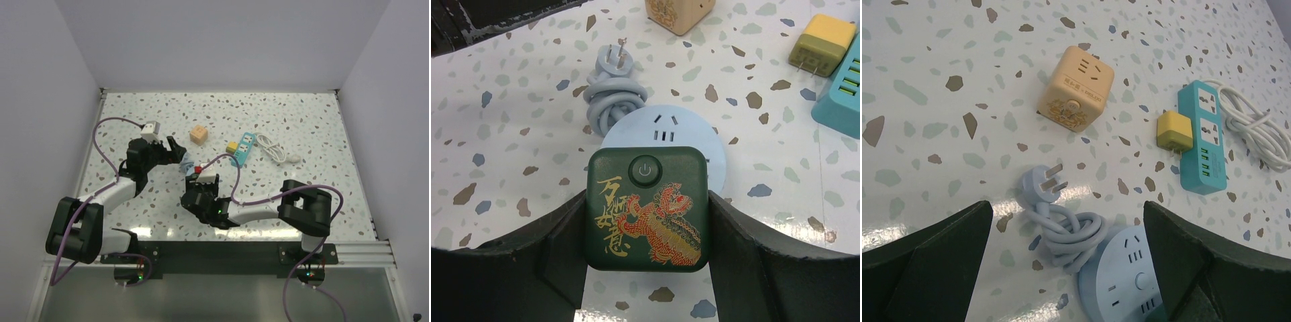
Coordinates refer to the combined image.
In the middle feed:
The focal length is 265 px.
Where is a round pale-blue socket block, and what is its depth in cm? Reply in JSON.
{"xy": [665, 127], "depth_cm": 21.0}
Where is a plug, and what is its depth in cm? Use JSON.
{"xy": [614, 62], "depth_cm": 25.6}
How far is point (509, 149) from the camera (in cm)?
26.2
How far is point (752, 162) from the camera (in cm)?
22.8
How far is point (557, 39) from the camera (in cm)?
30.8
